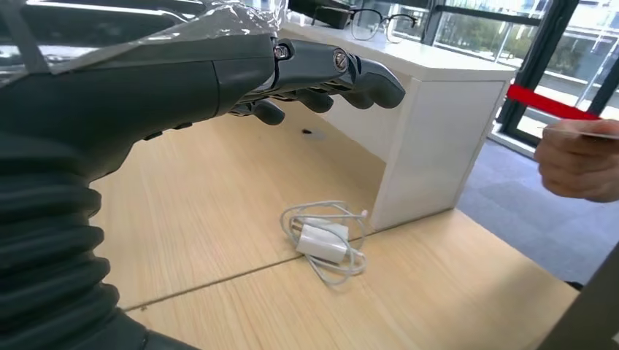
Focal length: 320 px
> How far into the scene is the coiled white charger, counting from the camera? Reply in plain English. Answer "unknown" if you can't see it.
Maybe 39.3 centimeters.
